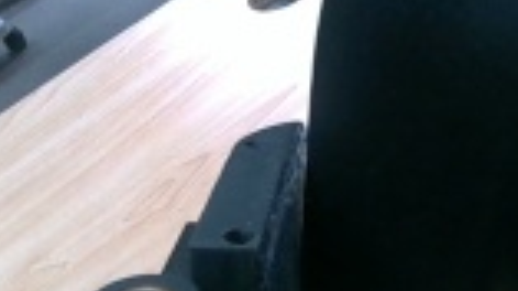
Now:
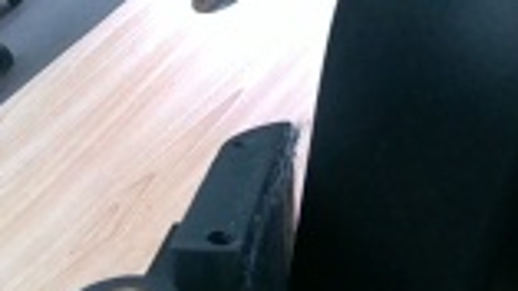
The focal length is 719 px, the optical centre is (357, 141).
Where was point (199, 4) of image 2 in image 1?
[254, 2]
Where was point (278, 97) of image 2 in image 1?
hidden
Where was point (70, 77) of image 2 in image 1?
[125, 58]
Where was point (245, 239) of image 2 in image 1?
on the gripper
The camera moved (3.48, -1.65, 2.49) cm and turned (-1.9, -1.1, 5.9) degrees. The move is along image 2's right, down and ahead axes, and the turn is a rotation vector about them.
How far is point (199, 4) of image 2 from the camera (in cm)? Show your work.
Match in image 1: (254, 2)
Lens distortion: small
Corrected for the turn = (254, 2) rotated by (1.9, 1.1, -5.9) degrees = (252, -12)
Disparity in x = 252 - 199 = 53 px
Pixels from centre = 252 - 357 = -105 px
Depth = (focal length × move right - pixels from centre × move ahead) / disparity = (719 × 3.48 - (-105) × 2.49) / 53 = (2502.12 - (-261.45)) / 53 = 2763.57 / 53 = 52.1 cm
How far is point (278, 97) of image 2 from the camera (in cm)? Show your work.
Match in image 1: hidden, so can't triangulate
Depth ≈ 41.1 cm
